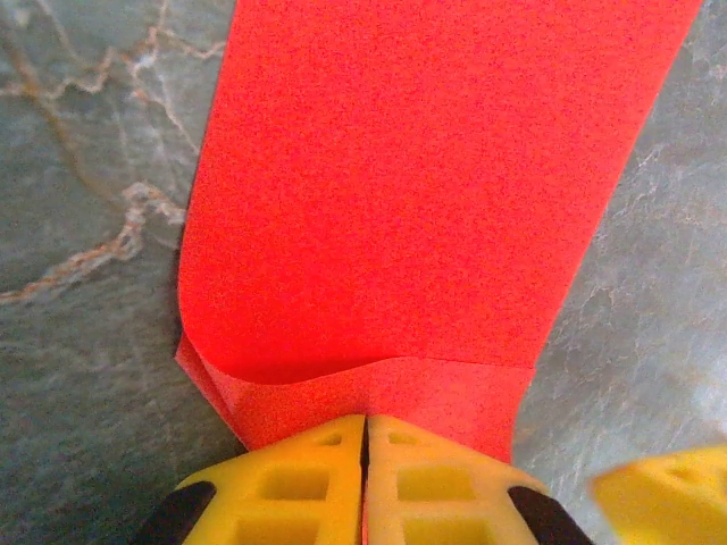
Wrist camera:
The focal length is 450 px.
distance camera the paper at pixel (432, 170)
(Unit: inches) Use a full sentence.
From the viewpoint of this photo, the paper at pixel (432, 170) is 3.3 in away.
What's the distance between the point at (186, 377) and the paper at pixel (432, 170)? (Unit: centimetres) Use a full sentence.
The distance from the point at (186, 377) to the paper at pixel (432, 170) is 5.5 cm.
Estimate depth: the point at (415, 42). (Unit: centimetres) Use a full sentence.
Measured from the camera, the point at (415, 42) is 7.2 cm away.
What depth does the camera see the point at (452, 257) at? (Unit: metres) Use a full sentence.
The range from the camera to the point at (452, 257) is 0.094 m.
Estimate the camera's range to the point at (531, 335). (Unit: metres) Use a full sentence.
Looking through the camera, the point at (531, 335) is about 0.122 m away.
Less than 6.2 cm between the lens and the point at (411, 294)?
Nope.
